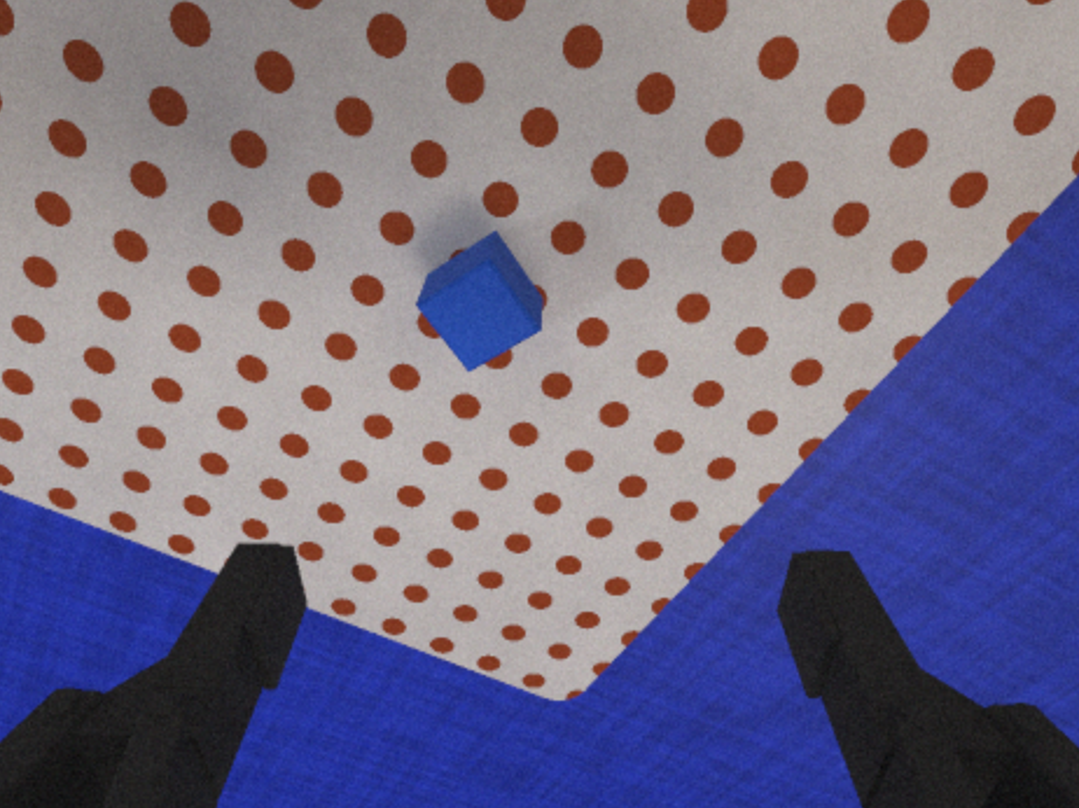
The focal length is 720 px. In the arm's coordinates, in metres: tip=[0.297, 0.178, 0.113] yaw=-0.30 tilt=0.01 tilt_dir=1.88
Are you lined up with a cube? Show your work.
Cube: at (482, 302)
Where the gripper would land: (546, 344)
Offset right in the image ~ -0.017 m
Offset up in the image ~ 0.024 m
Image right, in the arm's axes = (cos(yaw), sin(yaw)) = (cos(-0.30), sin(-0.30)) = (0.955, -0.296)
Image up, in the arm's axes = (-sin(yaw), cos(yaw)) = (0.296, 0.955)
Move = offset right * image right + offset up * image up = -0.017 * (0.955, -0.296) + 0.024 * (0.296, 0.955) = (-0.009, 0.028) m
Goal = tip + move = (0.297, 0.178) + (-0.009, 0.028) = (0.288, 0.206) m
Length of the move = sqrt((-0.009)**2 + 0.028**2) = 0.029 m
Lined up (within 0.02 m)? 0.029 >= 0.02, so no
